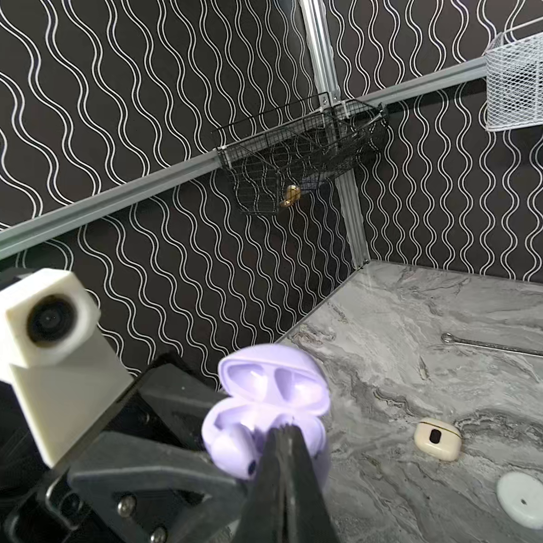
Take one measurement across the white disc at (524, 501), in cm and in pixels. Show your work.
Actual size ≈ 4.8 cm
Endpoints: (510, 517), (542, 484)
Size in the image = sqrt((542 - 510)^2 + (517 - 484)^2) = 46 px
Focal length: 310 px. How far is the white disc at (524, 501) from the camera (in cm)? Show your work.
Distance = focal length * actual size / size in the image = 310 * 4.8 / 46 = 32.3 cm
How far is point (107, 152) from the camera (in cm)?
48.8
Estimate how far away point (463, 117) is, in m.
0.61
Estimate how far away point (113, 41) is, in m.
0.47
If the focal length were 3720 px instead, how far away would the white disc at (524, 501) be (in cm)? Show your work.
Distance = focal length * actual size / size in the image = 3720 * 4.8 / 46 = 388.2 cm
